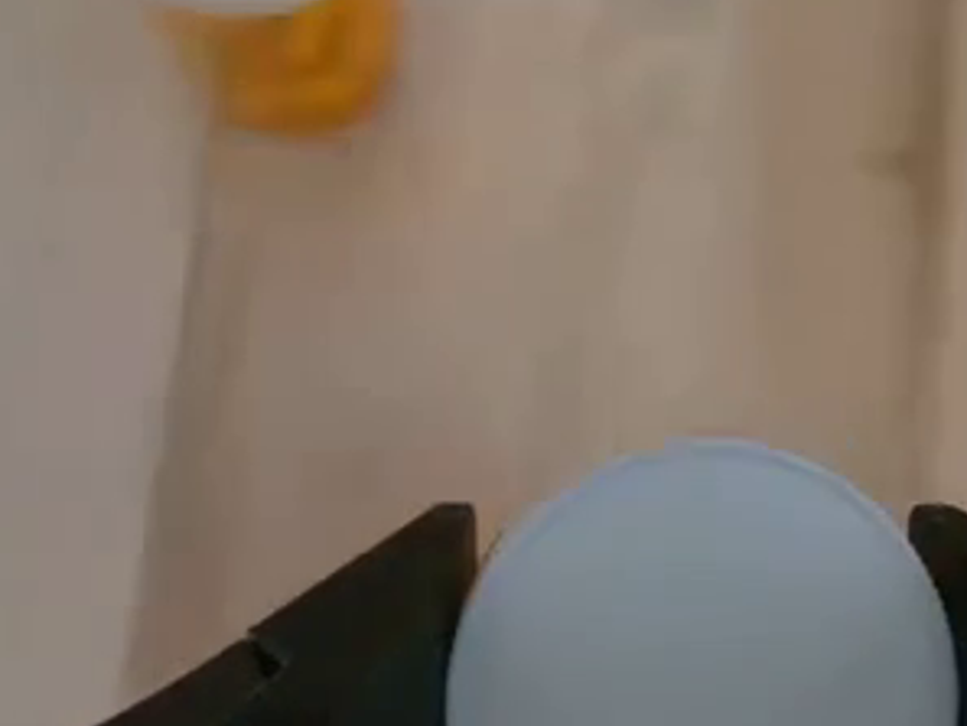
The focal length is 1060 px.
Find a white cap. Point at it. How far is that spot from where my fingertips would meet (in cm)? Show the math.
Where the fingertips would meet: pixel (710, 542), depth ≈ 10.9 cm
White cap: pixel (704, 685), depth ≈ 8.5 cm
Ahead = object depth - fingertip depth = 8.5 - 10.9 = -2.4 cm
Right of the fingertips ≈ -0.3 cm
Down from the fingertips ≈ 0.8 cm
Straight-line distance = √(ahead² + right² + down²) = √((-2.4)² + (-0.3)² + 0.8²) = 2.5 cm
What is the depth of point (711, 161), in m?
0.196
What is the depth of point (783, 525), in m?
0.087
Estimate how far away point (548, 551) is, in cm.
8.7
